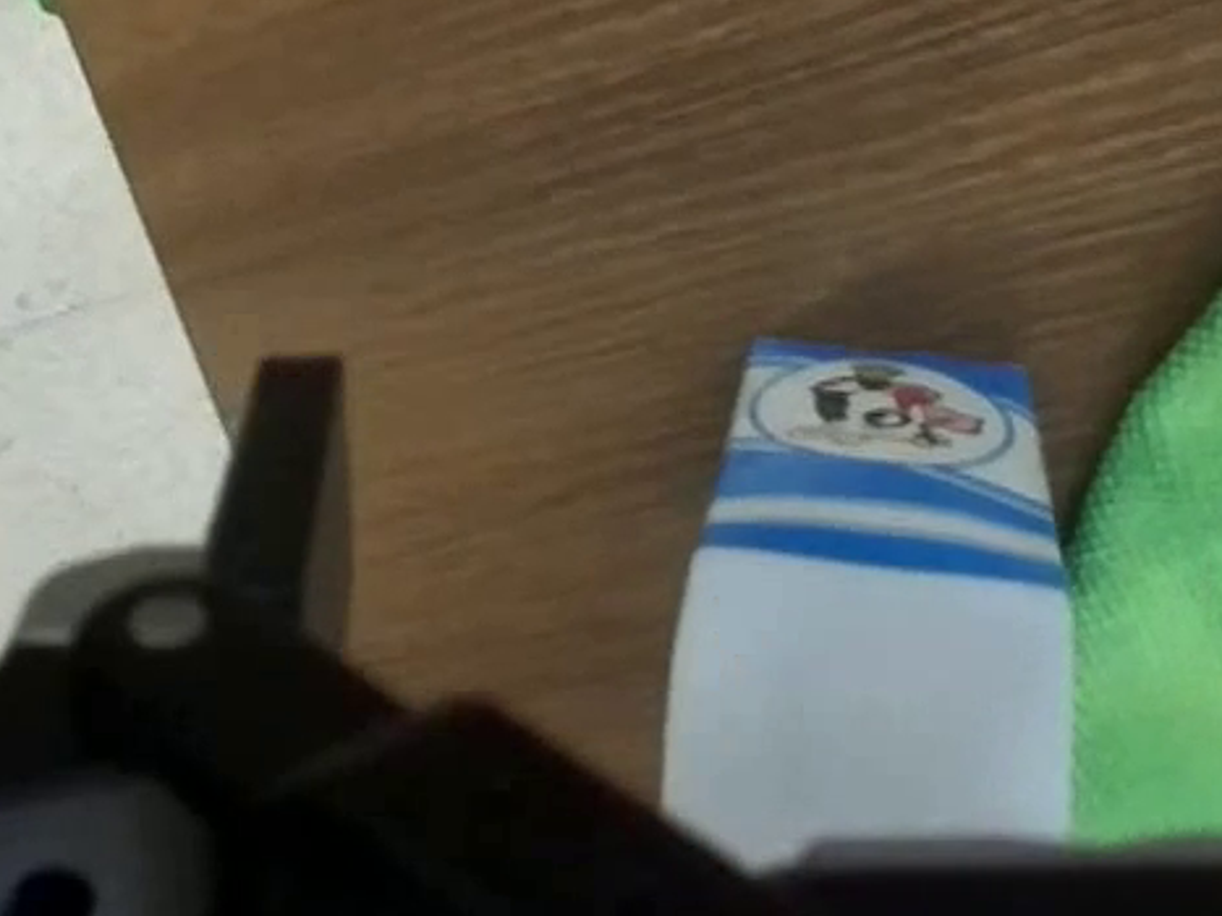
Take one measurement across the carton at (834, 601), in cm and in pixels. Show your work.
Actual size ≈ 3.7 cm
Opposite edges: (681, 601), (1066, 601)
Size in the image = 1066 − 681 = 385 px
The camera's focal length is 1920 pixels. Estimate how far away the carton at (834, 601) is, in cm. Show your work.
Depth = focal length × actual size ÷ size in the image = 1920 × 3.7 ÷ 385 = 18.5 cm
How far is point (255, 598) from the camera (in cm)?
12.0
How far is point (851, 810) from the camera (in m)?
0.17
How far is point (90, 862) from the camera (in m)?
0.11
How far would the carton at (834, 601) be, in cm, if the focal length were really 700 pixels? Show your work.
Depth = focal length × actual size ÷ size in the image = 700 × 3.7 ÷ 385 = 6.7 cm
